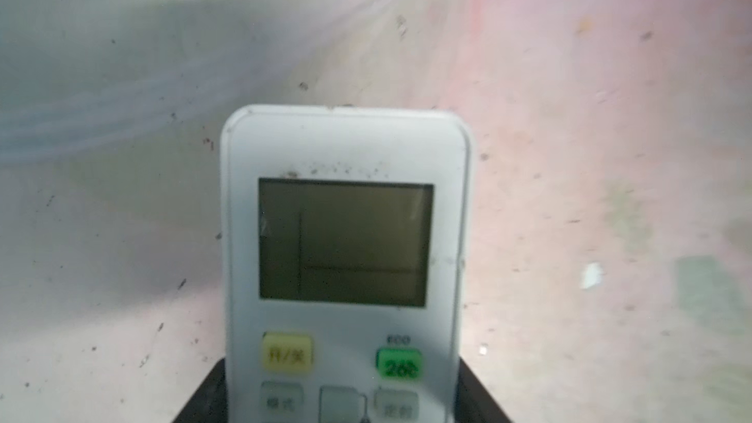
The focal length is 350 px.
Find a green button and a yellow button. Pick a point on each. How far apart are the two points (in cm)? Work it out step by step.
Green button: at (399, 365), depth ≈ 7.9 cm
Yellow button: at (287, 354), depth ≈ 7.9 cm
Difference across the image ≈ 2.6 cm
Depth difference = 7.9 − 7.9 = 0.0 cm
Straight-line distance = √(difference across the image² + depth difference²) = √(2.6² + 0.0²) = 2.6 cm
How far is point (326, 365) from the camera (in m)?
0.079
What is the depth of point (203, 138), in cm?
13.7
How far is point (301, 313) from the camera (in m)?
0.078
